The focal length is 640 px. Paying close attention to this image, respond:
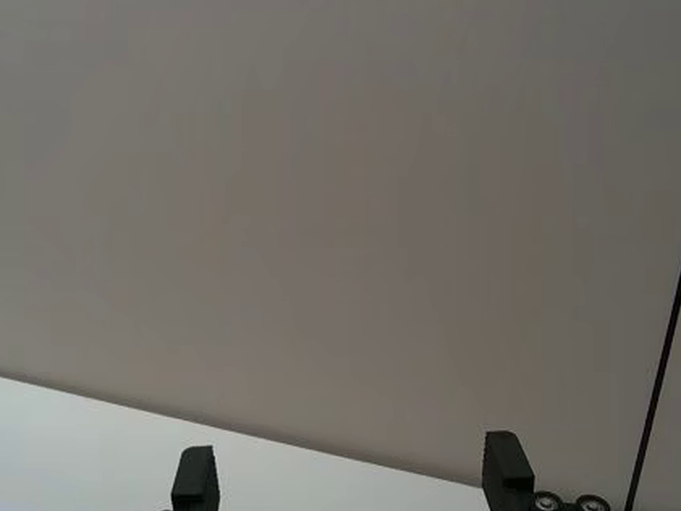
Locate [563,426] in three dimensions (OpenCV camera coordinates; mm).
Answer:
(157, 120, 441)

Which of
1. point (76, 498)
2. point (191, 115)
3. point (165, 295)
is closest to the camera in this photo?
point (76, 498)

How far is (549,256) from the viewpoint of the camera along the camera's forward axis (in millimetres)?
419

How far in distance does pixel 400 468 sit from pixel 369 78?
0.287m

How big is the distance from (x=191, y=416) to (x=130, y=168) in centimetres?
20.7

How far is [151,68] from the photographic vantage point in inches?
18.38

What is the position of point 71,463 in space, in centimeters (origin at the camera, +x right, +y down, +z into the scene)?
(-19.8, 15.3, 45.7)

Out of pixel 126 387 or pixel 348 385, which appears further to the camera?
pixel 126 387

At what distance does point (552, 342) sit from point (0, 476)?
0.399 meters

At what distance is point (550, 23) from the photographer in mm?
390

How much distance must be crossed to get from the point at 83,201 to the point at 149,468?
216 mm

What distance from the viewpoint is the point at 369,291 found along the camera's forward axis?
0.457 meters

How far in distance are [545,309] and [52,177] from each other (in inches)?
15.42

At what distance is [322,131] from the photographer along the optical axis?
442 mm

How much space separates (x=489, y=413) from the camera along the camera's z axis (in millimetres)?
453

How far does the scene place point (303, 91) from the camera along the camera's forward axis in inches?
17.33

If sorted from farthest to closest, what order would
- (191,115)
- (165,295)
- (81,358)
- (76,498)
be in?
(81,358) → (165,295) → (191,115) → (76,498)

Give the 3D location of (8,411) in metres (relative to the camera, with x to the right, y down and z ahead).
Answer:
(-0.277, 0.130, 0.519)

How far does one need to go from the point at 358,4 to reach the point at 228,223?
17.7 centimetres

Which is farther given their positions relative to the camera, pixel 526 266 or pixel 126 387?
pixel 126 387

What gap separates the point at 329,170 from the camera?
0.447 metres

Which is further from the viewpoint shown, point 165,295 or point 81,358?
point 81,358

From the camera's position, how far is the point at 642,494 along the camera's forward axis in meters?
0.438
